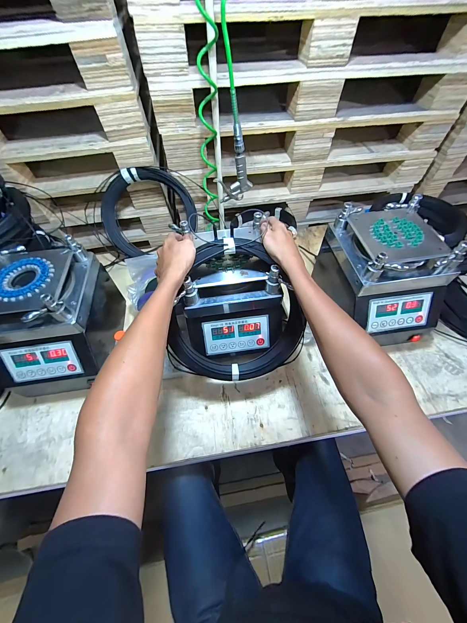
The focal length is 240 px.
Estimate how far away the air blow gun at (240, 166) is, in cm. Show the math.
Opposite edges: (234, 125), (247, 191)
Real size ≈ 17.5 cm
Size in pixels = √((247 − 234)² + (191 − 125)²) = 67 px
Depth = focal length × real size ÷ size in pixels = 240 × 17.5 ÷ 67 = 62.7 cm
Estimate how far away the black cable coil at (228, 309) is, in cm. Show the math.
Opposite edges: (236, 238), (236, 381)
Real size ≈ 31.4 cm
Size in pixels = 381 − 238 = 143 px
Depth = focal length × real size ÷ size in pixels = 240 × 31.4 ÷ 143 = 52.7 cm
